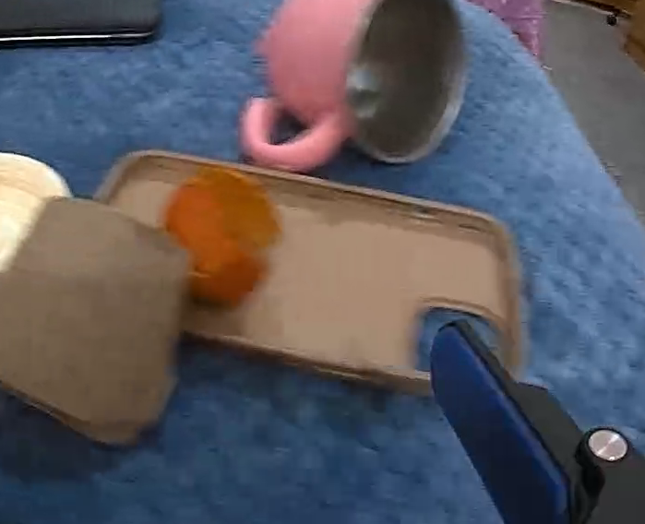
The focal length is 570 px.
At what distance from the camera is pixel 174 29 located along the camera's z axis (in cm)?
29.1

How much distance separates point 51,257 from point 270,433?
7.5 centimetres

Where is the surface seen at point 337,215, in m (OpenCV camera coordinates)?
(0.005, -0.017, 0.205)

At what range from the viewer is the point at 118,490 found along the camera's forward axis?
0.128 m

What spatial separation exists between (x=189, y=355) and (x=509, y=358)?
0.320ft

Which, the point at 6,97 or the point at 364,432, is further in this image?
the point at 6,97

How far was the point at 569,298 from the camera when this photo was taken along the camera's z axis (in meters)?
0.201

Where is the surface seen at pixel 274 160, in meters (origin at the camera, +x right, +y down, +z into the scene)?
(-0.018, -0.039, 0.215)

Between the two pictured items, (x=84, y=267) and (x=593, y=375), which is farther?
(x=593, y=375)

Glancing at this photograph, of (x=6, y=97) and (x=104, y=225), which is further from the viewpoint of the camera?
(x=6, y=97)

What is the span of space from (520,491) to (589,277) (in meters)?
0.147

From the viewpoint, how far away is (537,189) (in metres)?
0.237

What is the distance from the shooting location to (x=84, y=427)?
5.01 inches

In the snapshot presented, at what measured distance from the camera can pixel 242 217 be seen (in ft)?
0.532

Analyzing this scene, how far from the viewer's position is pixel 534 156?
10.03 inches

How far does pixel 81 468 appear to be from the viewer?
0.423ft

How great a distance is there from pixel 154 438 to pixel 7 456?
39mm

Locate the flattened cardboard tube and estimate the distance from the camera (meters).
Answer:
[85,319], 0.131 meters
